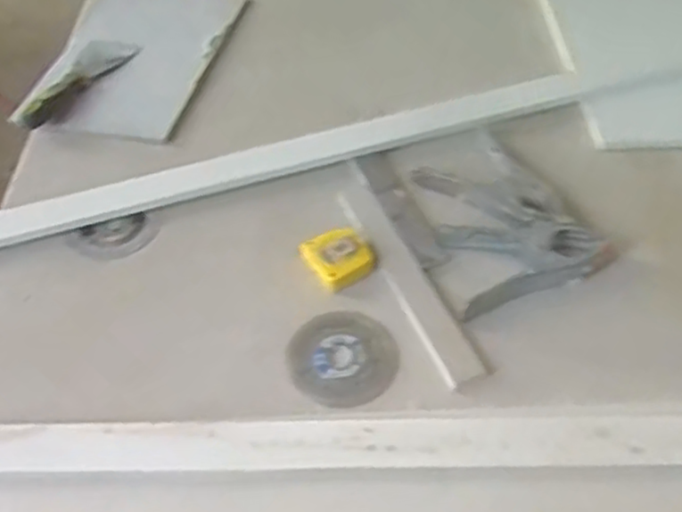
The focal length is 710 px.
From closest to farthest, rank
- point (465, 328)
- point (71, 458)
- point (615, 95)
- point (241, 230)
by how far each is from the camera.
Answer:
point (71, 458) < point (465, 328) < point (241, 230) < point (615, 95)

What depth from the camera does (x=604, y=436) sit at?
21.89 inches

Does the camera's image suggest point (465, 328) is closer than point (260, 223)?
Yes

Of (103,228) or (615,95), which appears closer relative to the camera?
(103,228)

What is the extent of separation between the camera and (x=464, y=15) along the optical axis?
3.310 ft

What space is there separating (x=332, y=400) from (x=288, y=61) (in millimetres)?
503

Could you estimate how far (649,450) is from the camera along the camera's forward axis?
1.794ft

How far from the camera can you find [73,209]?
2.457ft

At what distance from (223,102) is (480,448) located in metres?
0.523

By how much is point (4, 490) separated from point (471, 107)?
59.5 centimetres

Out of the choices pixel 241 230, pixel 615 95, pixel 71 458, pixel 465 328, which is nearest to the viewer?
pixel 71 458

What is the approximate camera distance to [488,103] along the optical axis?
80.3cm

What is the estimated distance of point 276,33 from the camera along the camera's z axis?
0.950 m

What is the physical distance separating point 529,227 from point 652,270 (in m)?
0.118

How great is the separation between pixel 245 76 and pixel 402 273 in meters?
0.383

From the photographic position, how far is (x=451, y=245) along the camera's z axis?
686 millimetres

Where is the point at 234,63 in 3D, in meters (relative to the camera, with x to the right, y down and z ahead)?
(-0.139, -0.249, 0.916)

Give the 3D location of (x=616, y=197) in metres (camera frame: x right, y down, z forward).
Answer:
(0.283, -0.060, 0.727)

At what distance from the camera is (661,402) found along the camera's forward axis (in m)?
0.571

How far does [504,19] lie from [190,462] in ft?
2.453

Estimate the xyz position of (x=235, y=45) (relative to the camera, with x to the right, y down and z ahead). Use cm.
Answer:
(-13.9, -27.7, 93.2)

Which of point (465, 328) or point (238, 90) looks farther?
point (238, 90)

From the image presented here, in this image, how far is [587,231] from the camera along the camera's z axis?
2.175 feet
